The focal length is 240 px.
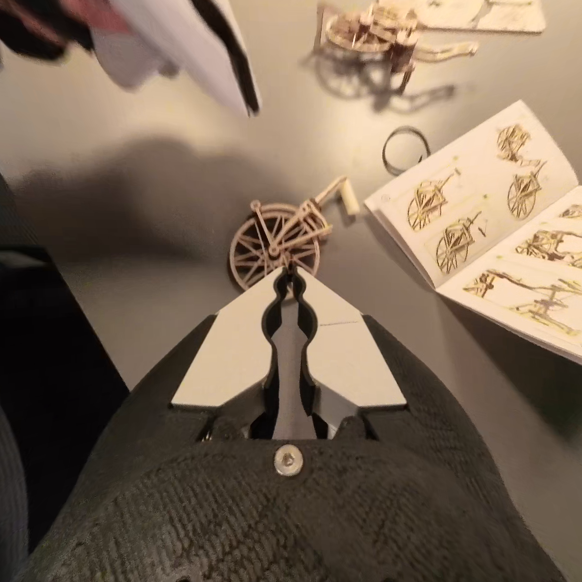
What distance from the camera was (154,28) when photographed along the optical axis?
100mm

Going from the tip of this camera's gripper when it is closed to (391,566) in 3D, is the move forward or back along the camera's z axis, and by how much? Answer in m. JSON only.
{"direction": "back", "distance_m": 0.115}

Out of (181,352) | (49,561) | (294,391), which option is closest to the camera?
(49,561)

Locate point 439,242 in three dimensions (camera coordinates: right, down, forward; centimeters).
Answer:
(11.2, -3.7, 18.4)

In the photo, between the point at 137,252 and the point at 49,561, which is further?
the point at 137,252

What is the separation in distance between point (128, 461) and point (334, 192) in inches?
7.89

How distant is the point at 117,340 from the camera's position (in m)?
0.169

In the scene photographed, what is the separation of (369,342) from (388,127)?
0.713ft

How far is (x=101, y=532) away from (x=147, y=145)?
24.5cm

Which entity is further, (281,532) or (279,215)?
(279,215)

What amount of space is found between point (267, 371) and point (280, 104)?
238 mm

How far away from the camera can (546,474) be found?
0.518 ft

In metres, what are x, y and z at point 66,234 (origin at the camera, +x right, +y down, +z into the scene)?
(-0.169, -0.043, 0.184)

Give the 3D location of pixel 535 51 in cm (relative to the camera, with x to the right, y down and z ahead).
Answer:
(24.1, -23.6, 24.1)

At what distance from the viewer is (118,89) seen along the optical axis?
214 mm

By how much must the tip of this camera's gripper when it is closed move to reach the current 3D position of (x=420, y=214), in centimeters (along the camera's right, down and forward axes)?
(9.9, -4.5, 3.2)

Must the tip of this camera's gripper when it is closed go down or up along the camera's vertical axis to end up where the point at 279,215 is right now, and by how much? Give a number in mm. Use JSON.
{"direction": "up", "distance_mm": 45}

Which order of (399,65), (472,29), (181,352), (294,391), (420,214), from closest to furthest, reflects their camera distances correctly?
(181,352) < (294,391) < (420,214) < (399,65) < (472,29)

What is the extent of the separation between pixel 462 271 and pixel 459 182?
0.070m

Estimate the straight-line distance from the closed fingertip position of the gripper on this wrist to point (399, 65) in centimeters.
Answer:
20.7

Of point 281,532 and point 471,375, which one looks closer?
point 281,532

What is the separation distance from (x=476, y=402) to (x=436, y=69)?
0.962ft

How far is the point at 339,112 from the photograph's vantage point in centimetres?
21.7

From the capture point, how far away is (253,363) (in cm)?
7.6

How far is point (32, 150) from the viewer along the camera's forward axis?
0.198 metres

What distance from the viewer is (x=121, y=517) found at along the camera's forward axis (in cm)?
4.3

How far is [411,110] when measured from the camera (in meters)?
0.220
